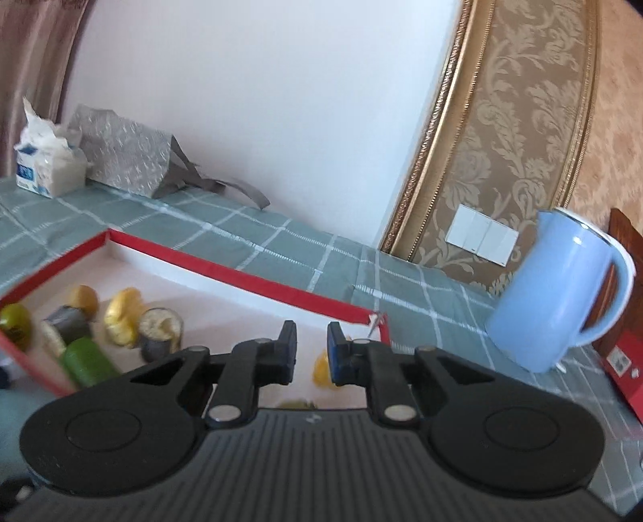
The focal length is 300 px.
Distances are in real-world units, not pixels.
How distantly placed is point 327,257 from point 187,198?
28.6 centimetres

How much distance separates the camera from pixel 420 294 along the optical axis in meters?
0.465

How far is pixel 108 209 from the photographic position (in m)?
0.393

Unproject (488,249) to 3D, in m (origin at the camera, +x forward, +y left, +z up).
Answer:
(0.608, -0.408, 0.012)

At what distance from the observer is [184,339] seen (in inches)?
9.15

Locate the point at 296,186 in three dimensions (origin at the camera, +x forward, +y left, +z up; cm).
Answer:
(73.6, 3.7, 16.8)

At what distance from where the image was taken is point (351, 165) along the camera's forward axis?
2.279ft

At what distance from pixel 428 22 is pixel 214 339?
798mm

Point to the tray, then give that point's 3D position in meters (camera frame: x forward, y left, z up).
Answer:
(241, 276), at (0.297, 0.071, -0.023)

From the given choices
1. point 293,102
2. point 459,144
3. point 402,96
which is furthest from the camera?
point 293,102

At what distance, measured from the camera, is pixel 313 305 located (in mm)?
299

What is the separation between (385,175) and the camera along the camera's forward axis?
2.259 feet

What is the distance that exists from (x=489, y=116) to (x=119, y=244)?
70.1cm

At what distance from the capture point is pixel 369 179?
0.699 metres

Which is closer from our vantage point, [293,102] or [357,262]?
[357,262]

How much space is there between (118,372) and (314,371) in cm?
15.0

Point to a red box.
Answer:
(627,361)

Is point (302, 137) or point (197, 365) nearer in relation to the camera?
point (197, 365)

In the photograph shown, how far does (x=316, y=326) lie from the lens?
299 millimetres
